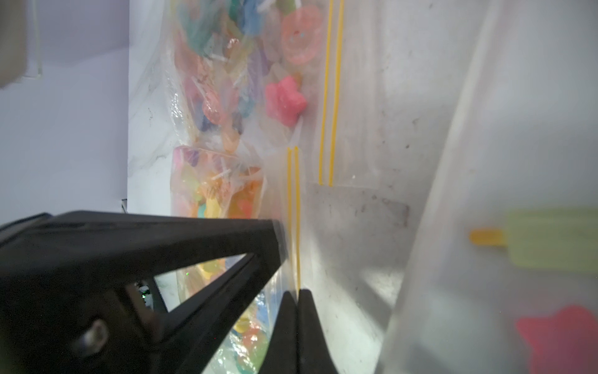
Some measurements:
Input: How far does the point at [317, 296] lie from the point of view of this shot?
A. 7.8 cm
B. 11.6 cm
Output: B
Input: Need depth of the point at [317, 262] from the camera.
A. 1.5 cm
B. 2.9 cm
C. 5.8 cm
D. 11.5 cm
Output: D
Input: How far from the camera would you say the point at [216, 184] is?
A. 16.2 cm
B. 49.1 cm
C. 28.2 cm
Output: A
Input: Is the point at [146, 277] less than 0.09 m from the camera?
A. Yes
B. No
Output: A
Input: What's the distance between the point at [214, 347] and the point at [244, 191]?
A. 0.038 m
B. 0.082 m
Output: B
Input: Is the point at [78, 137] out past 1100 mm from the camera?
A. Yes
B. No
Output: B
